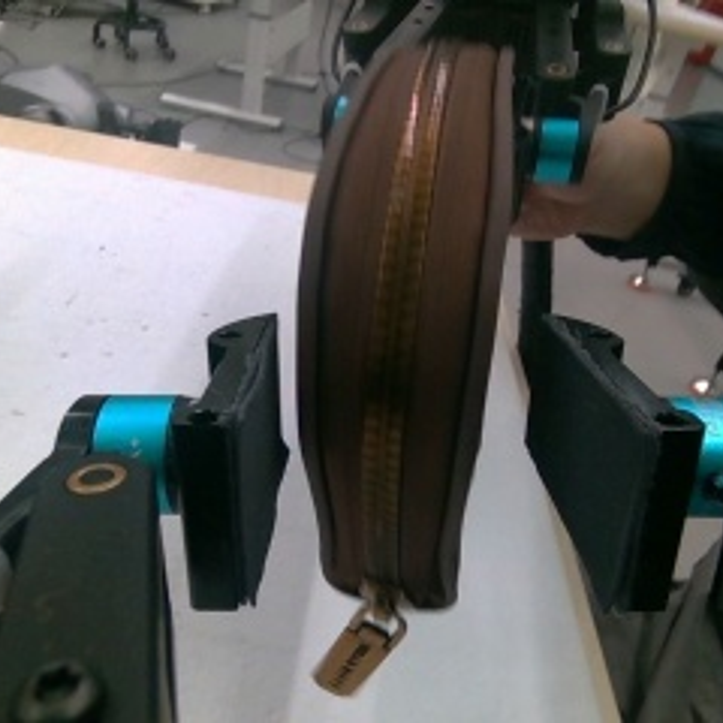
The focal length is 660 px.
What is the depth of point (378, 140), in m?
0.086
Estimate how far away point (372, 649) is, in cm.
11.3
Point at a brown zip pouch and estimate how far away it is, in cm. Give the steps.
Location: (414, 188)
Opposite edges: (300, 352), (485, 378)
Size in the image = √((485 - 300)² + (378 - 352)²) = 187 px
Real size ≈ 2.5 cm
Depth = focal length · real size / size in the image = 660 · 2.5 / 187 = 8.8 cm
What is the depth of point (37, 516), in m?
0.065
